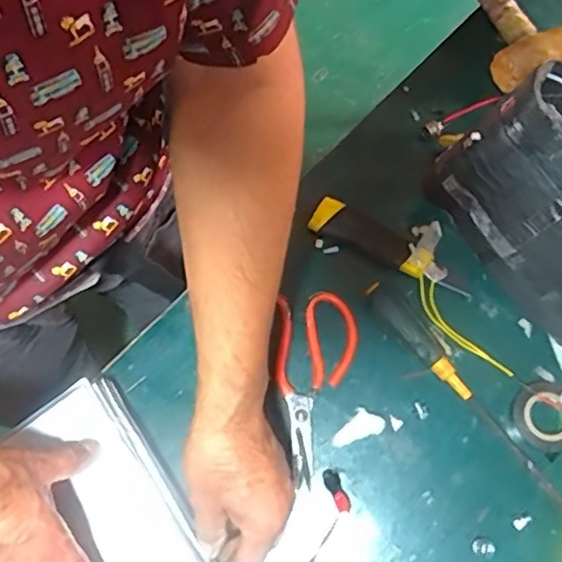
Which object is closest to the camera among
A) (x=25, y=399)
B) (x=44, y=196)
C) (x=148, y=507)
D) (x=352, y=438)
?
(x=44, y=196)

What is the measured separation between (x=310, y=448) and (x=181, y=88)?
353 millimetres

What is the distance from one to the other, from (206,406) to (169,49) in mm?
257

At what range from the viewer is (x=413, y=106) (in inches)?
26.95

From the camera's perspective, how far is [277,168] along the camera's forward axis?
36.9 centimetres

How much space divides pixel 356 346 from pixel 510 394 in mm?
148

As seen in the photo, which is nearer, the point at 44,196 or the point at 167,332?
the point at 44,196

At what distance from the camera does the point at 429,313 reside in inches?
24.16

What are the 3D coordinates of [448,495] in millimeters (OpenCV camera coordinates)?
(152, 193, 572)

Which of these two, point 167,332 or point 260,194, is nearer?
point 260,194

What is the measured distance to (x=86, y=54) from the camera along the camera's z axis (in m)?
0.236

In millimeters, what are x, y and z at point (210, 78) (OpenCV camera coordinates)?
(-39, -113, 342)

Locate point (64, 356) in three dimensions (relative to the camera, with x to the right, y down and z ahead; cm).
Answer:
(-28.1, 9.8, 81.8)

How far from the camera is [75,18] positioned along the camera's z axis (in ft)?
0.725

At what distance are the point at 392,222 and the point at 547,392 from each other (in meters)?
0.219

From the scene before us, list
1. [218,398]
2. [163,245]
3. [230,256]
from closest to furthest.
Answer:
[230,256], [218,398], [163,245]

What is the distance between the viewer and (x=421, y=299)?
61.8 centimetres

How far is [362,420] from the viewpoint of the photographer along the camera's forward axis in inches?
22.87

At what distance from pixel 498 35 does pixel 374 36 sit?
1129 millimetres

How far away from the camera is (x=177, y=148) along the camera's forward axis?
0.382 metres

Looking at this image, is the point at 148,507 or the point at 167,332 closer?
the point at 148,507

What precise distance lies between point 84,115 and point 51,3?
0.062m

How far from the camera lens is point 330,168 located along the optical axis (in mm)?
670
